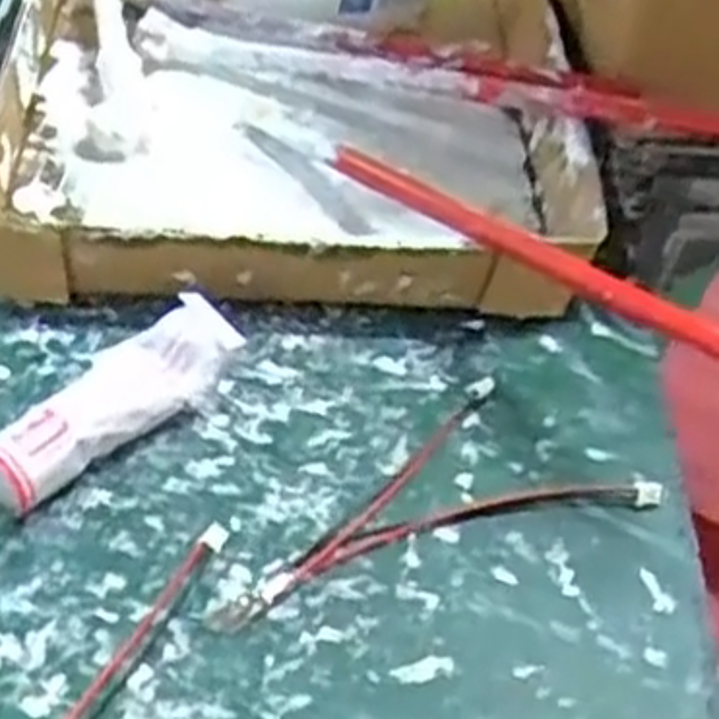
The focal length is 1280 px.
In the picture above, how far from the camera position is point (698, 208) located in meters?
0.599

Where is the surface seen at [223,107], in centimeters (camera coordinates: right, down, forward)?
(-6.1, -11.3, 57.0)

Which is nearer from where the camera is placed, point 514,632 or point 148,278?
point 514,632

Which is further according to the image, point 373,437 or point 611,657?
point 373,437

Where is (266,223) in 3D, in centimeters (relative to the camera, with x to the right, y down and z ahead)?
(-4.2, -6.1, 57.0)

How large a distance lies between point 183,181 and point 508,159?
0.148 meters

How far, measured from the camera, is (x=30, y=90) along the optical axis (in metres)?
0.569

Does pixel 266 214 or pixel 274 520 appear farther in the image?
pixel 266 214

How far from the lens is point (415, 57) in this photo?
56.9cm

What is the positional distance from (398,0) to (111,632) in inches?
14.43

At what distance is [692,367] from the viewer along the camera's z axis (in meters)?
0.989

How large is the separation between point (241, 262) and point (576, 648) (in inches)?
7.23

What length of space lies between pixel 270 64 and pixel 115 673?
12.33 inches

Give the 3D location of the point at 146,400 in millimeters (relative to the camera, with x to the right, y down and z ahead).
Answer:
(-73, 14, 439)

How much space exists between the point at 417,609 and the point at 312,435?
0.077m

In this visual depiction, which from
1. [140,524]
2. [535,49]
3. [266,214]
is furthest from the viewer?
[535,49]

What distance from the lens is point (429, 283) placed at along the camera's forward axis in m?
0.481

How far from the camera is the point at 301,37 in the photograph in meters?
0.586

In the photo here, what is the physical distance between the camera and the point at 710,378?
101.2 cm

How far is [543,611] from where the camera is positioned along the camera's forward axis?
0.399 m

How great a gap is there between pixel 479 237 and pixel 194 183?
0.559 feet

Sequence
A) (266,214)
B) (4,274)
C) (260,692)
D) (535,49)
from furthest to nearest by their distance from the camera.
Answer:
(535,49)
(266,214)
(4,274)
(260,692)

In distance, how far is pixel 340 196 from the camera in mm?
532
